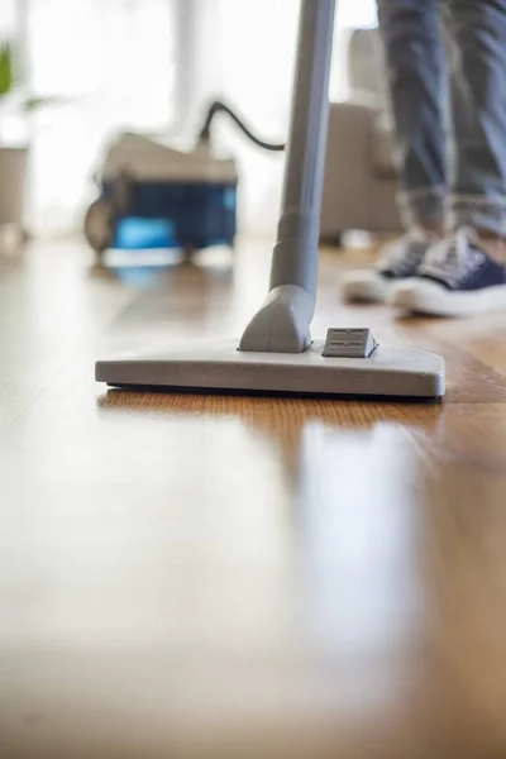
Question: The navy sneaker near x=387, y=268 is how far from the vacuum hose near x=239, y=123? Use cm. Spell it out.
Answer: One hundred four centimetres

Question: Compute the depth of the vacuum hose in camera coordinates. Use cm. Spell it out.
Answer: Three hundred sixty-five centimetres

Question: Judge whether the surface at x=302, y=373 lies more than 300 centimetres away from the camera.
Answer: No

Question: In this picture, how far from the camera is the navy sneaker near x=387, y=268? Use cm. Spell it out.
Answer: Two hundred seventy-one centimetres

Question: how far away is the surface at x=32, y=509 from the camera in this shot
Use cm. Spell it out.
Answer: One hundred forty-nine centimetres

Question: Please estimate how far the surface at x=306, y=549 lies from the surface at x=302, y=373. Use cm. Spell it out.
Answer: Forty centimetres

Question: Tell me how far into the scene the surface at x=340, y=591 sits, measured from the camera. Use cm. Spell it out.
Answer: One hundred thirty-eight centimetres

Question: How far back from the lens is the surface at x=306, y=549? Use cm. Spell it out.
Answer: One hundred forty-three centimetres

